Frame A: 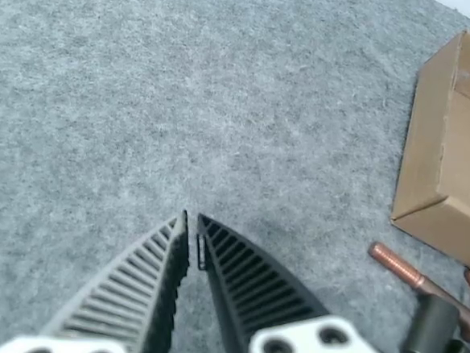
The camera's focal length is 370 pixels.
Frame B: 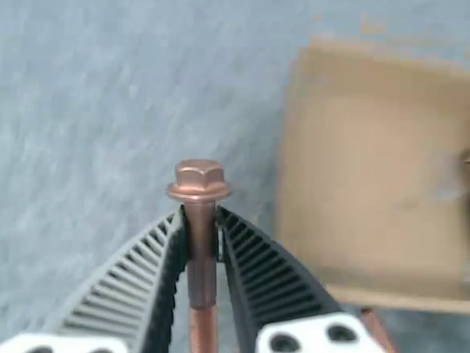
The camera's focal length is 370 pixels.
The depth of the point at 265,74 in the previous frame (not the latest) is 238 millimeters.
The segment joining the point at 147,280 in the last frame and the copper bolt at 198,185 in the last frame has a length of 35 millimeters.
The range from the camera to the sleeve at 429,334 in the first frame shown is 179 millimeters.
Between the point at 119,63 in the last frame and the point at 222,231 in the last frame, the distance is 169 millimeters.
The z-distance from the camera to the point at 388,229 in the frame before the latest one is 216 millimeters.
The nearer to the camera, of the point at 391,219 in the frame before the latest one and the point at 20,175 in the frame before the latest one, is the point at 20,175 in the frame before the latest one.
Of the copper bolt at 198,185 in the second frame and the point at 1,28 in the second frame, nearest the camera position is the copper bolt at 198,185 in the second frame.
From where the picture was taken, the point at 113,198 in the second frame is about 210 millimeters away.
